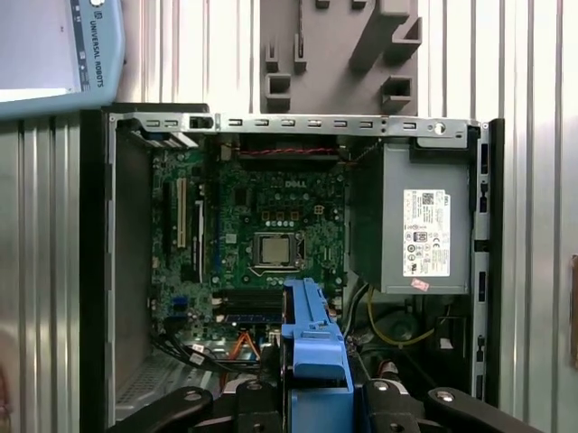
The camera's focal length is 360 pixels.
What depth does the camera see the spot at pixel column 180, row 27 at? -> 0.46 m.
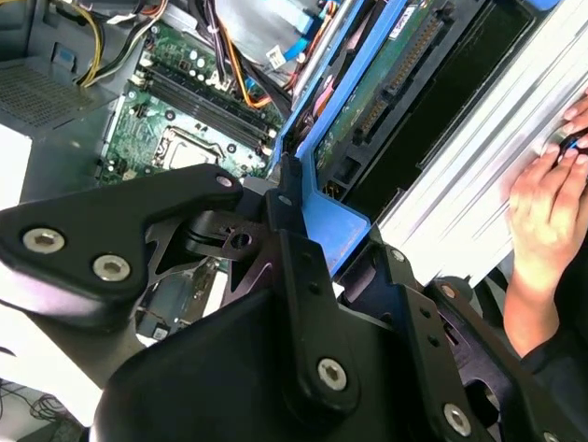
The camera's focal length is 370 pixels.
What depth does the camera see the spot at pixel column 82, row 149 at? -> 0.38 m.
